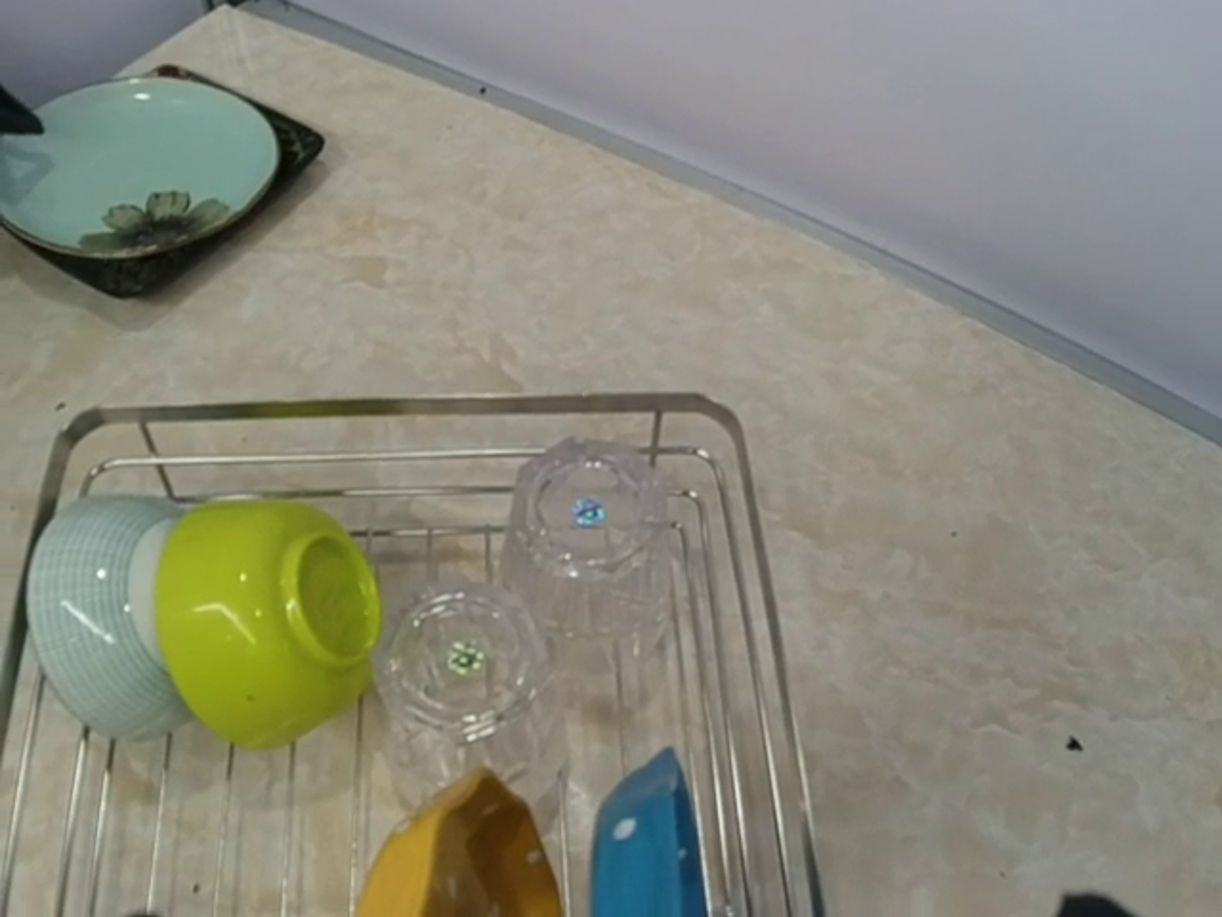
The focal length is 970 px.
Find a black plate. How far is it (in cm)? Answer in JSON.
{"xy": [125, 277], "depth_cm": 56.3}
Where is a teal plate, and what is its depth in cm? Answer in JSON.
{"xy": [146, 163], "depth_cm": 64.1}
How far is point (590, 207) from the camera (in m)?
0.658
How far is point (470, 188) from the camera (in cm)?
66.3
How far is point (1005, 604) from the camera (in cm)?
50.7
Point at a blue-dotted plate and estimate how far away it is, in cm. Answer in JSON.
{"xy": [646, 845], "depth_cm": 25.7}
